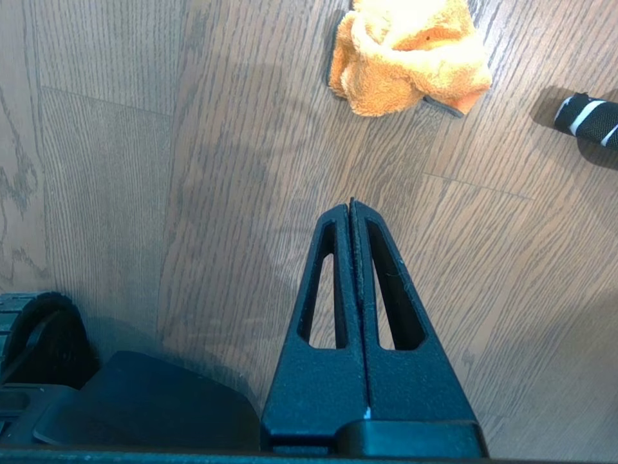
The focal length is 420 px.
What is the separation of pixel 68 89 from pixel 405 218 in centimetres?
36.1

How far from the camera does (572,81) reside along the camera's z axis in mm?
373

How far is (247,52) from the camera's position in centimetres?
38.1

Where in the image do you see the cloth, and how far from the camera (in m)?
(408, 54), 0.305 m

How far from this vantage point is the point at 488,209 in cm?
43.3

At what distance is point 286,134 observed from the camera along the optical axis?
412 millimetres

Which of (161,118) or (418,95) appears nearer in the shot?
(418,95)

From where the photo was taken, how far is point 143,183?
0.444m

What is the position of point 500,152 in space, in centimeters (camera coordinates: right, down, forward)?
(18.8, -7.9, 40.6)

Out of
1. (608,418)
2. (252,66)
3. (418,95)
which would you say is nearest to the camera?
(418,95)

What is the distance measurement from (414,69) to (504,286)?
0.290 m

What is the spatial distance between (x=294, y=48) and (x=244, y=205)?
16.6 centimetres

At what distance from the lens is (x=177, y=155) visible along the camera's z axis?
16.87 inches

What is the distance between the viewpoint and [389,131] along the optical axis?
404 mm

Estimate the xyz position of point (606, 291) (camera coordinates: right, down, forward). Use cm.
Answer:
(34.3, 6.9, 47.1)

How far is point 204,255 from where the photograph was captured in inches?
18.84

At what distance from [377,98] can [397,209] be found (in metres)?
0.149

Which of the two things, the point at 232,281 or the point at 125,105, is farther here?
the point at 232,281
